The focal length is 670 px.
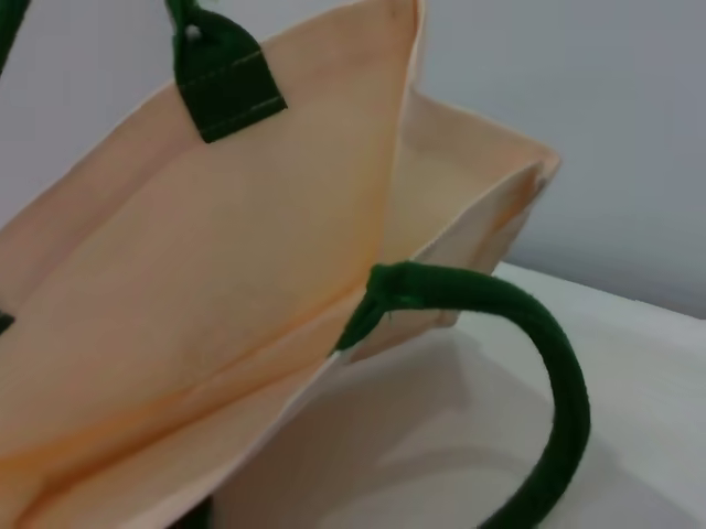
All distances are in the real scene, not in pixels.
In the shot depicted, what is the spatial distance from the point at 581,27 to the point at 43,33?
57.8 cm

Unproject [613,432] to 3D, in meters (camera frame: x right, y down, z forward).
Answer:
(0.133, 0.088, 0.354)

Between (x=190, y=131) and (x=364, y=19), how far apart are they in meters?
0.089

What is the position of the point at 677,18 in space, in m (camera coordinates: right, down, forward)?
(0.188, -0.147, 0.399)

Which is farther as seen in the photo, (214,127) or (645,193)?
(645,193)

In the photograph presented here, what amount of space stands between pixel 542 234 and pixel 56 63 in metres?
0.564

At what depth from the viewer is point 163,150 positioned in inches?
11.00

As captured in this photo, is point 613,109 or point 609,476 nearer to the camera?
point 609,476

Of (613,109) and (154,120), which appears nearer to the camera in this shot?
(154,120)

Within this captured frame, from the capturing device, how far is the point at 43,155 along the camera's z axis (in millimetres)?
785

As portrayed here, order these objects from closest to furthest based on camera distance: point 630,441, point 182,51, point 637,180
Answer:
point 182,51, point 630,441, point 637,180

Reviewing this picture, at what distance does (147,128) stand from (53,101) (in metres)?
0.576

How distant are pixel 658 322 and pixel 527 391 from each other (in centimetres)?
10.8

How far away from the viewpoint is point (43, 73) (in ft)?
2.465

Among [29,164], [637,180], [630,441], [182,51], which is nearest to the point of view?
[182,51]

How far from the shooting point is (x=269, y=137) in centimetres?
29.5

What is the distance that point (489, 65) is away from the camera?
52.2 cm

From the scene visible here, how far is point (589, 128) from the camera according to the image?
47.1 centimetres

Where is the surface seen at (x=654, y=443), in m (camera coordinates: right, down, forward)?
(0.149, 0.090, 0.341)

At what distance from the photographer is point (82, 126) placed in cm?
78.3

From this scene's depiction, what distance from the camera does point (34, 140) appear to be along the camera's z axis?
0.778 metres

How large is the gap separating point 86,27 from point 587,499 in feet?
2.293

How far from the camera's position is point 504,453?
355 millimetres
